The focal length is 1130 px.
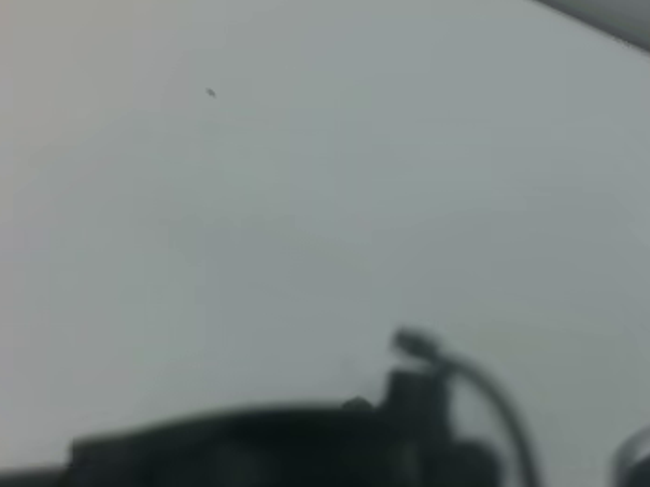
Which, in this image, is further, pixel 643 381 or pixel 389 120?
pixel 389 120

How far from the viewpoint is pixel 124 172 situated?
71.4 centimetres

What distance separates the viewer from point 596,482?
0.517 metres

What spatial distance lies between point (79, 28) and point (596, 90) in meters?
0.362

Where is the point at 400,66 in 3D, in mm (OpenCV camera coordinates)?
(45, -105, 681)

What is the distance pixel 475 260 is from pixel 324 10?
0.216m

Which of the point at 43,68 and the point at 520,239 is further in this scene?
the point at 43,68

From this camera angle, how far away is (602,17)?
67.6 centimetres

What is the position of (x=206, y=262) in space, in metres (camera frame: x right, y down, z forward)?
(-0.068, 0.011, 0.657)

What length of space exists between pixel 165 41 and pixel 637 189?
1.092 feet

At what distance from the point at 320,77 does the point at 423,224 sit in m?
0.132

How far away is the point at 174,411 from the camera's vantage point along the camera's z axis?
61.1 cm

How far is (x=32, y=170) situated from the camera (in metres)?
0.741

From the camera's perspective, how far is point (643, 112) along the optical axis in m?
0.609

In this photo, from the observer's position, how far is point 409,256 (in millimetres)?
613

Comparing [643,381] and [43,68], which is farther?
[43,68]

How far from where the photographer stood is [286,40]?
72.3 centimetres

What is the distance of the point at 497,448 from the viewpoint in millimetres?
541

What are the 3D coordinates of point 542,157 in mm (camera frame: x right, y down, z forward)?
(118, -46, 616)

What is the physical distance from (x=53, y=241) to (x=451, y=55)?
10.45 inches

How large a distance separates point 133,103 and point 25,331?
16.5 cm
